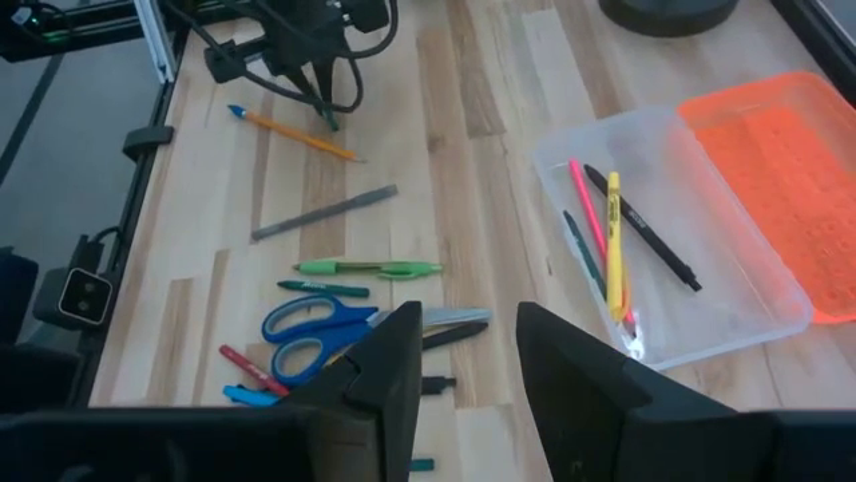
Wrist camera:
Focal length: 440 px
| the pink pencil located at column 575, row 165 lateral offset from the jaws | right: 0.127 meters |
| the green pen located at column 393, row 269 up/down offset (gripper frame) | down: 0.101 meters |
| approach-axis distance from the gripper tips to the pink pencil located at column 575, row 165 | 0.314 meters |
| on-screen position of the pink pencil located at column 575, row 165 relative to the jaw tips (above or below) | above |
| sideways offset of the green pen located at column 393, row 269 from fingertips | left: 0.042 meters |
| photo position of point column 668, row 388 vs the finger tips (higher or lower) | lower |
